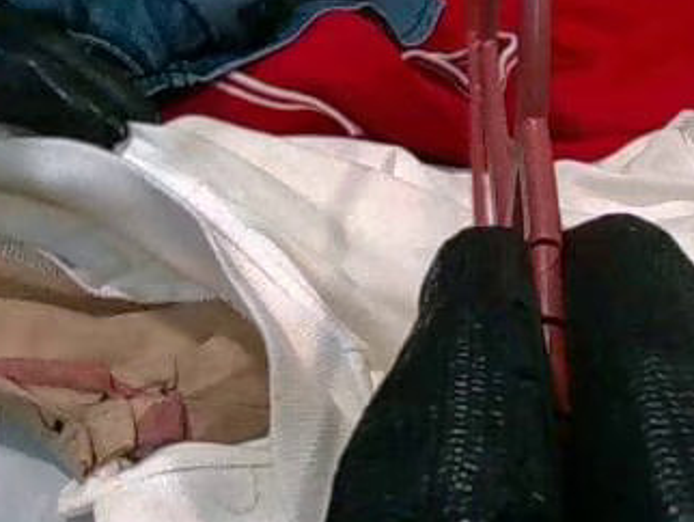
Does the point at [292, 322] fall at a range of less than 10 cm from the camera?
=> nope
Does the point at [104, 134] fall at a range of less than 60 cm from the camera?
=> yep
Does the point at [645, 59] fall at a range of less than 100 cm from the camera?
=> yep
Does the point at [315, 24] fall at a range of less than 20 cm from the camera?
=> nope
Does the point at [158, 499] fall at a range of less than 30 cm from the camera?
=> yep
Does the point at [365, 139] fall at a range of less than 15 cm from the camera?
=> nope
